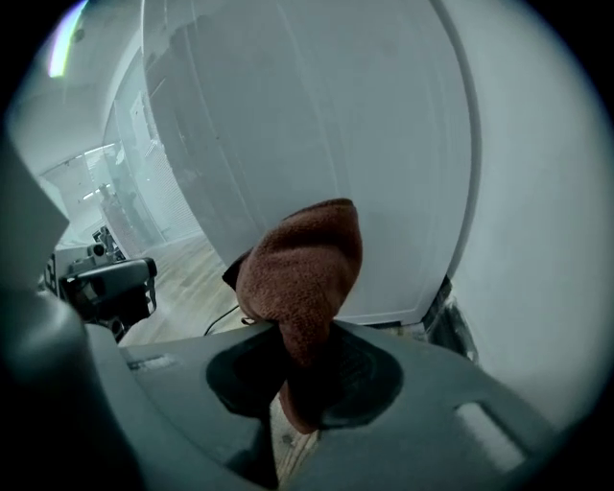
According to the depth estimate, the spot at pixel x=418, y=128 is 7 centimeters from the camera.
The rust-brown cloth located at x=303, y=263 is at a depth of 8 centimeters.
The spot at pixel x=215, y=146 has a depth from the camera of 9 centimeters.
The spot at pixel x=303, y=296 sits 7 centimeters from the camera.
